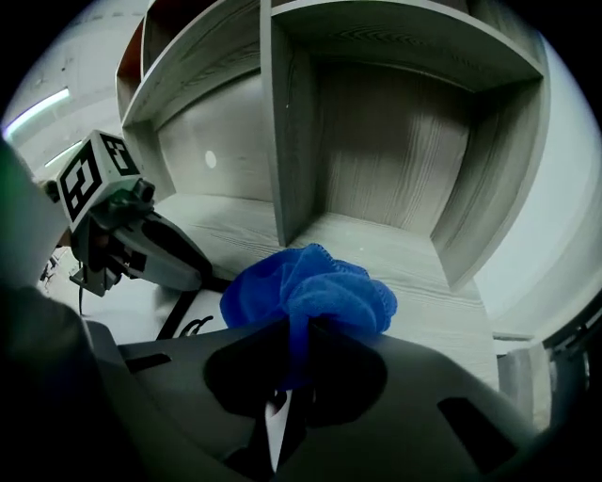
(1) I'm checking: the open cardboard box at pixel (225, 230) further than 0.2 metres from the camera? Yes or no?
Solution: not in frame
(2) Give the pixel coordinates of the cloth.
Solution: (310, 287)
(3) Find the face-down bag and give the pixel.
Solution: not in frame
